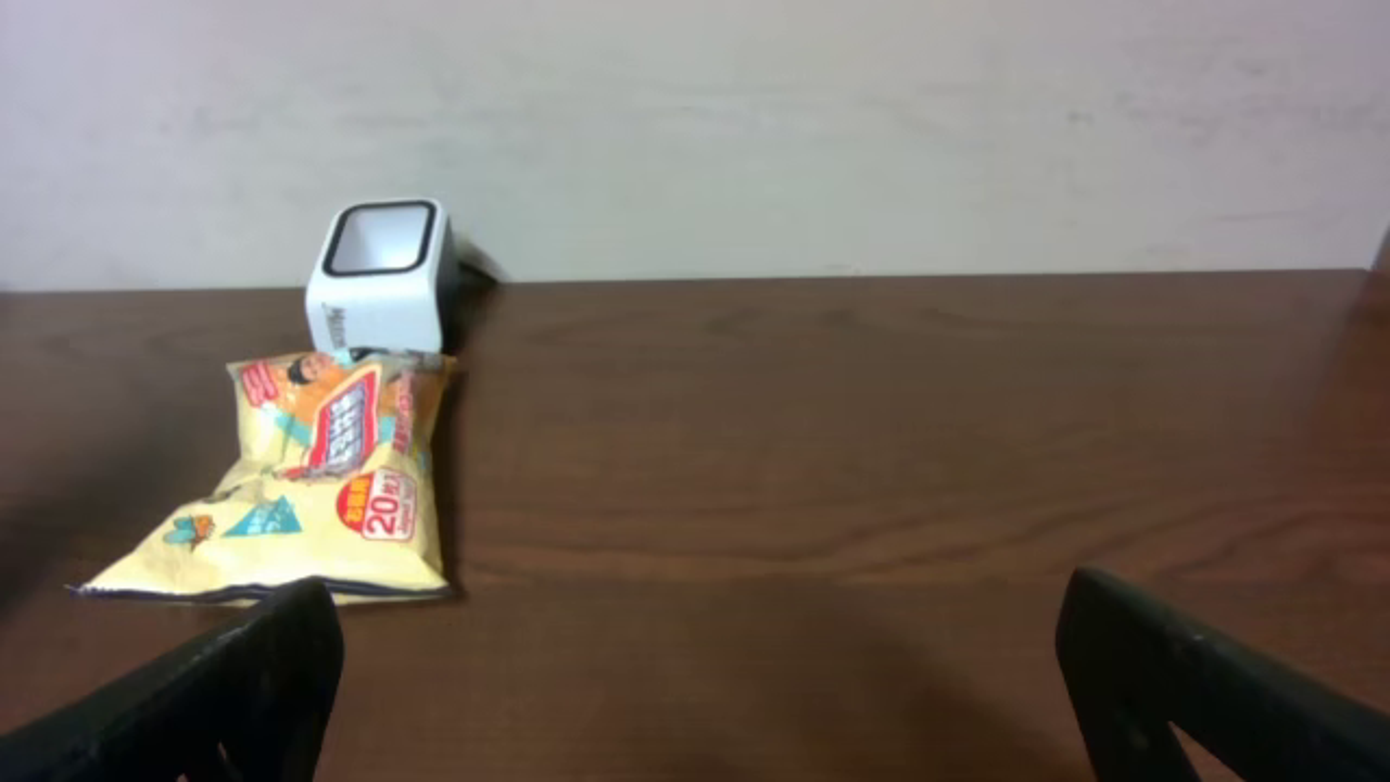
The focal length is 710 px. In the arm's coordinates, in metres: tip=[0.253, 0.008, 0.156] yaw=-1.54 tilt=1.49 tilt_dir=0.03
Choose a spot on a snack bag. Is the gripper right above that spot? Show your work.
Snack bag: at (316, 509)
Where the gripper would land: below the image
Offset right in the image: about -0.165 m
Offset up in the image: about 0.169 m
Image right, in the arm's axes = (cos(yaw), sin(yaw)) = (cos(-1.54), sin(-1.54)) = (0.031, -1.000)
Image up, in the arm's axes = (-sin(yaw), cos(yaw)) = (1.000, 0.031)
Move = offset right * image right + offset up * image up = -0.165 * (0.031, -1.000) + 0.169 * (1.000, 0.031) = (0.164, 0.170) m
Target = tip + move = (0.253, 0.008) + (0.164, 0.170) = (0.417, 0.178) m
Length of the move = sqrt(0.164^2 + 0.170^2) = 0.236 m
Lined up (within 0.02 m)? 0.236 >= 0.02, so no
